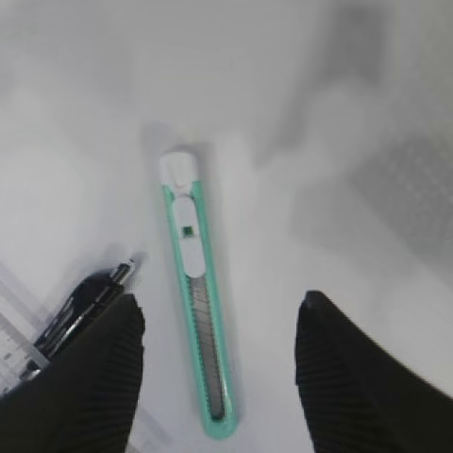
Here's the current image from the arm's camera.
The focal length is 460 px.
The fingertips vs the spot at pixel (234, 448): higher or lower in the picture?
higher
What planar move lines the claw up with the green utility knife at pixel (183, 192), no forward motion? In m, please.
left: 0.012 meters, then up: 0.005 meters
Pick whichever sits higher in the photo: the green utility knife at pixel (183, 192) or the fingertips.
the green utility knife at pixel (183, 192)
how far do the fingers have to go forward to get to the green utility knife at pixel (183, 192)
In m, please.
~0.065 meters
